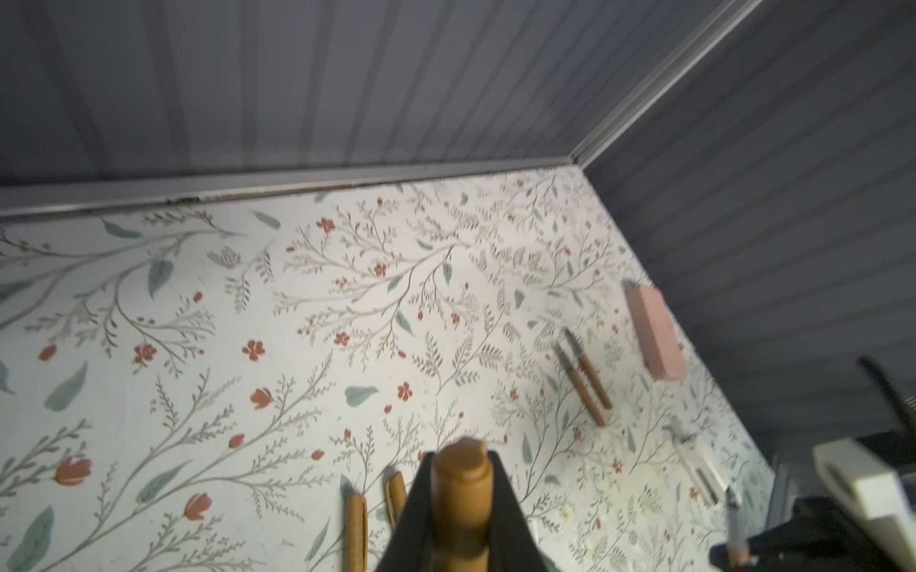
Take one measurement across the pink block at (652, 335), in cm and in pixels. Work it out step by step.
Physical span ≈ 7.0 cm
Opposite edges: (638, 340), (673, 328)
Span in the image = √((673 − 638)² + (340 − 328)²) = 37 px
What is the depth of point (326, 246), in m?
0.35
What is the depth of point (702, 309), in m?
0.68
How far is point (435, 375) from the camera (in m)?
0.35
